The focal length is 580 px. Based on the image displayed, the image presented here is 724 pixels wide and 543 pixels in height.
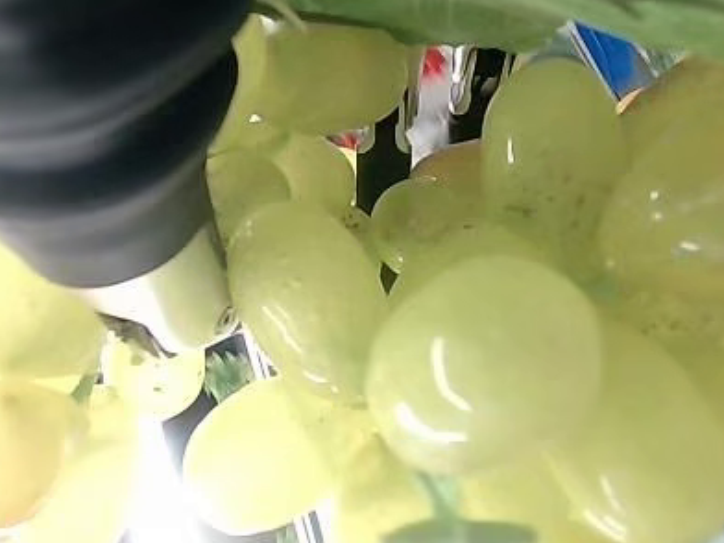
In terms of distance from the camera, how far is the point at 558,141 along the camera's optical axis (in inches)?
3.60

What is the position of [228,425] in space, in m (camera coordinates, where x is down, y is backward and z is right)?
(0.028, -0.104, -0.024)

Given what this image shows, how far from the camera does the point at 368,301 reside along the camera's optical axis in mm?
87

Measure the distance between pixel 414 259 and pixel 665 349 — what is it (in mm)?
39

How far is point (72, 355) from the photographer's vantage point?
8.5cm

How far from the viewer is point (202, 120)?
6.1 cm

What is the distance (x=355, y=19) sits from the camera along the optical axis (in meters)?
0.095

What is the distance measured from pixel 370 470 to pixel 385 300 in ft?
0.093

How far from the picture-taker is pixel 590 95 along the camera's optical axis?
9.3cm

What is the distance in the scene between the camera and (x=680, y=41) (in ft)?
0.257

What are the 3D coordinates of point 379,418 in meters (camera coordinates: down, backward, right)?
(0.019, -0.075, 0.002)

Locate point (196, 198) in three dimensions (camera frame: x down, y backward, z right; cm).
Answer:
(-0.9, -7.0, -2.0)

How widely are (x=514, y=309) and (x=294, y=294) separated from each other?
3.0cm

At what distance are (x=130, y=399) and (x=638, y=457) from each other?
78 mm

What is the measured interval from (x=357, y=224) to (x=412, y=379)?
5.3cm

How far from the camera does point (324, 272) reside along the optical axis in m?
0.085

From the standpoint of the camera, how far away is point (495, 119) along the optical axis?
97 mm
